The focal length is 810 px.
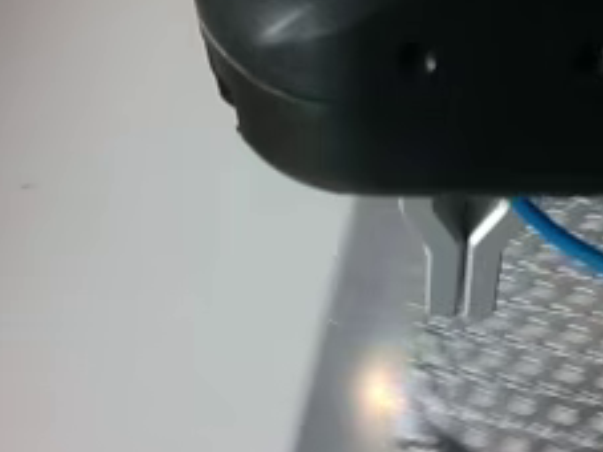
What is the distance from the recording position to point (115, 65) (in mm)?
594

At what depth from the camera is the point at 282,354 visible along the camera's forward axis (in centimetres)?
44.1

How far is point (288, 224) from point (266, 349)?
79 millimetres

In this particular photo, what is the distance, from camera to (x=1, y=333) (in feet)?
1.71

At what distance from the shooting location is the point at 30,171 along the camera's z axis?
57.5 centimetres

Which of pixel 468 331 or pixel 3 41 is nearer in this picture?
pixel 468 331

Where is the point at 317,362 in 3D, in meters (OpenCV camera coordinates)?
(0.008, 0.073, 0.428)

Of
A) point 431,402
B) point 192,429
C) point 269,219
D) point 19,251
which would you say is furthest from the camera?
point 19,251

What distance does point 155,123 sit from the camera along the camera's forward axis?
562 millimetres

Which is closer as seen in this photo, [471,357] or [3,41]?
[471,357]

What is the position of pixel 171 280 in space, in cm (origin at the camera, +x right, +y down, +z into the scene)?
(-7.7, 3.3, 49.5)

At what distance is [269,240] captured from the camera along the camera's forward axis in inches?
19.05

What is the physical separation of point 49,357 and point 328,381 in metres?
0.18

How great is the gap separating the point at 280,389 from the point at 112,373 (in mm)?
108

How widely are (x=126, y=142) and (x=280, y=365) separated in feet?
0.68

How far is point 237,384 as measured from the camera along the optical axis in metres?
0.44

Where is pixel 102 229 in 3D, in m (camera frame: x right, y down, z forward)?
(-0.125, 0.003, 0.531)

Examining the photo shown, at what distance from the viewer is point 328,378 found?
0.42 metres

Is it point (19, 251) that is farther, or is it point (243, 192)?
point (19, 251)

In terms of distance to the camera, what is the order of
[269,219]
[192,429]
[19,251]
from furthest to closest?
1. [19,251]
2. [269,219]
3. [192,429]

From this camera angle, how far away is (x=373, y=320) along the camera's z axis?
1.394ft

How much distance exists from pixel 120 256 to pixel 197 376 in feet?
0.34

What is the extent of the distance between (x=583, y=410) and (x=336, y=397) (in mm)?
125
